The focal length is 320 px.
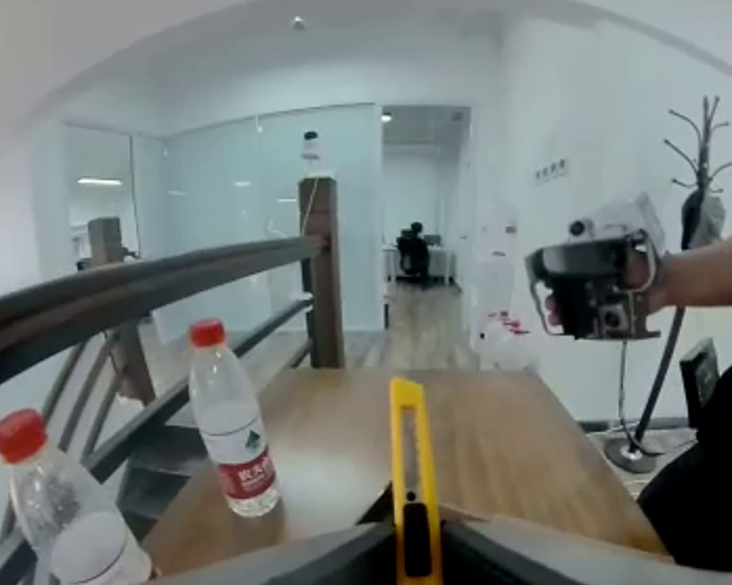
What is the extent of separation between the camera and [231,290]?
3.752m

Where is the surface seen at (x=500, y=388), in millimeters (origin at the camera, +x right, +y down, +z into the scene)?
(281, 195, 599)

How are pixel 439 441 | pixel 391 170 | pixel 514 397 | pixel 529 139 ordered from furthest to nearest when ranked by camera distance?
pixel 391 170 > pixel 529 139 > pixel 514 397 > pixel 439 441

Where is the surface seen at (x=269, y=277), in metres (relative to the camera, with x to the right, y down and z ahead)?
(-1.101, -0.187, 3.691)

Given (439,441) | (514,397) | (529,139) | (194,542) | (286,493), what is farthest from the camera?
(529,139)

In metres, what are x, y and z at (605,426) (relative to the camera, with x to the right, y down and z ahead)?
(1.559, 0.812, 1.562)

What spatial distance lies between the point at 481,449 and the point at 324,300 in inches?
48.87

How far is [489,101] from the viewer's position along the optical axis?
3.108 m

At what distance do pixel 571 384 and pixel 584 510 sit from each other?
1815 mm

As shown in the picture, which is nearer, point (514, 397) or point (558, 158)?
point (514, 397)

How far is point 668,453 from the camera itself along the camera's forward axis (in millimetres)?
1232

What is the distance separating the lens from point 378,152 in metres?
3.361

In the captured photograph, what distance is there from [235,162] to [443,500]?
3.970m

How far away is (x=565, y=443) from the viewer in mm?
402

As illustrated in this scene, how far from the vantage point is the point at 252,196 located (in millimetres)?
3585

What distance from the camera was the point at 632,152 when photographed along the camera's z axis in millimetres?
1302

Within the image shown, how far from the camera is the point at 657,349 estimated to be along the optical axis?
1.387 m

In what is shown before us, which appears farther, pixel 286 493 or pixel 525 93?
pixel 525 93

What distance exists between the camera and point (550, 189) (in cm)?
197.9

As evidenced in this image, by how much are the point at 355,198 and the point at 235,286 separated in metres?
1.690

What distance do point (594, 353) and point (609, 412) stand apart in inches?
16.79

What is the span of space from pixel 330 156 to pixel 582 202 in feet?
8.514
